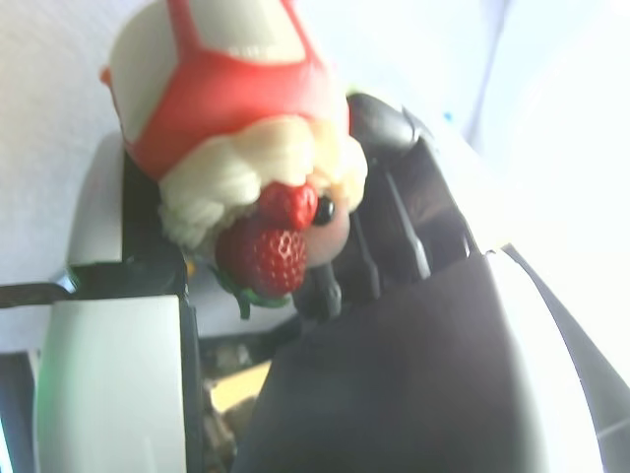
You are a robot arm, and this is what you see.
Calculate the distance from the spot at (x=587, y=332) to the spot at (x=31, y=141). Give it in mm. Return JSON.

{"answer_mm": 688}

In this picture, how far from the camera is the spot at (x=64, y=71)? Give it in mm. Return JSON.

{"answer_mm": 155}

Next: the spot at (x=64, y=66) or the spot at (x=3, y=246), which is closer to the camera? Return JSON.

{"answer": "spot at (x=64, y=66)"}

